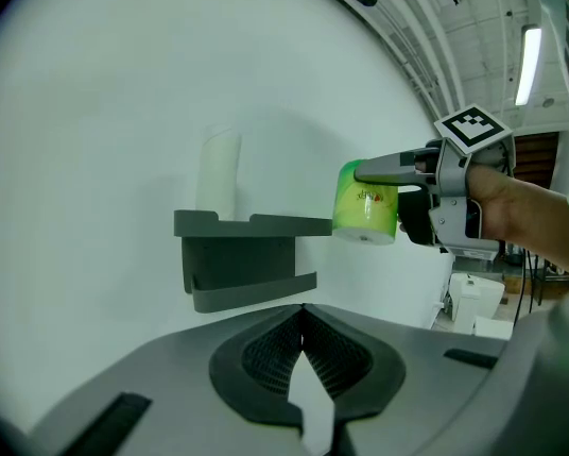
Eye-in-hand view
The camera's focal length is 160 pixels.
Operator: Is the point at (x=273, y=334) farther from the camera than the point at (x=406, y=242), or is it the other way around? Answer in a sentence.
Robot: The point at (x=406, y=242) is further away.
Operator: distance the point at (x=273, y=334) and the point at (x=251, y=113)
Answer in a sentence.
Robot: It comes to 28.3 centimetres.
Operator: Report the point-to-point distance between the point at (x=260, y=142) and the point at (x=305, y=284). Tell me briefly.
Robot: 21.4 centimetres or so.
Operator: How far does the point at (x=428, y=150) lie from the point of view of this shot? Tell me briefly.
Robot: Estimated at 11.6 centimetres.
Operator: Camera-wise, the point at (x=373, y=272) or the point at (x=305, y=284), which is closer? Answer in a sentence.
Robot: That's the point at (x=305, y=284).
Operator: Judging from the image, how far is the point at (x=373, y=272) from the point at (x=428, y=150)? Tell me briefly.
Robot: 34.8 centimetres
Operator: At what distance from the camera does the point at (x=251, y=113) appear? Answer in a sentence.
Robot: It's roughly 22.2 centimetres from the lens.
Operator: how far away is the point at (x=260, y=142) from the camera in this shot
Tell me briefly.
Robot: Roughly 23.2 centimetres.
